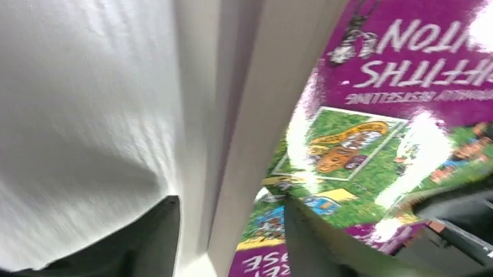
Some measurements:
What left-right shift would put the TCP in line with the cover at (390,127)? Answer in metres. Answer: Right by 0.064 m
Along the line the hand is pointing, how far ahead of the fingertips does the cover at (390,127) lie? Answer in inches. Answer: 0.6 in
